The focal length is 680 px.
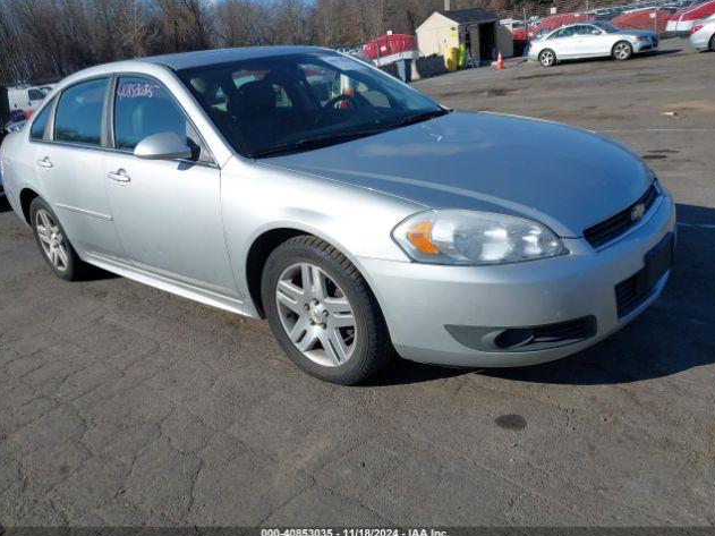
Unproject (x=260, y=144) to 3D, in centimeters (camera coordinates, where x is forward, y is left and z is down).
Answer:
(359, 51, -65)

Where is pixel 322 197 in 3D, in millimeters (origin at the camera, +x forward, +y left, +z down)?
(3072, 158, -315)

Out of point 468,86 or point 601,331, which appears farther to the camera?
point 468,86

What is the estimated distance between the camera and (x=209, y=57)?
13.9 feet

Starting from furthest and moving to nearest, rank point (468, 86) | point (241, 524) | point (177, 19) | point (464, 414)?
point (177, 19) → point (468, 86) → point (464, 414) → point (241, 524)

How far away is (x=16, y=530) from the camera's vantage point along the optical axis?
259cm

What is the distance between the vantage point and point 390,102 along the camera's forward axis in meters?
4.32

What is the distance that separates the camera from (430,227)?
9.19 ft

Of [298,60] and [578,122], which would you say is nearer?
[298,60]

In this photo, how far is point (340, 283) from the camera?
120 inches

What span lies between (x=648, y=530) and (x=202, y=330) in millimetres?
2801

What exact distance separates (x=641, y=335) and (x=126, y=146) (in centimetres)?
313

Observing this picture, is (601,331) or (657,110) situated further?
(657,110)

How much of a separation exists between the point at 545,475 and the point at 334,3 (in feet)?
234

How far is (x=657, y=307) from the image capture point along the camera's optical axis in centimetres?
377

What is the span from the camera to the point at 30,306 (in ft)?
16.5

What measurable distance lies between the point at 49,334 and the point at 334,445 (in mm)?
2486

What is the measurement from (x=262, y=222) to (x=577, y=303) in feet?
4.87

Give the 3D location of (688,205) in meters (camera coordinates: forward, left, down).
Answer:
(5.59, -2.71, -0.51)

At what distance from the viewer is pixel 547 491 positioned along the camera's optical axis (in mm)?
2465

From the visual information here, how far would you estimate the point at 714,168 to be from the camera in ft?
22.4

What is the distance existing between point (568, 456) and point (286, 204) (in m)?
1.63

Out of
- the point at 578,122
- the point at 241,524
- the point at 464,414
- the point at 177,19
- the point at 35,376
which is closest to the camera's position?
the point at 241,524
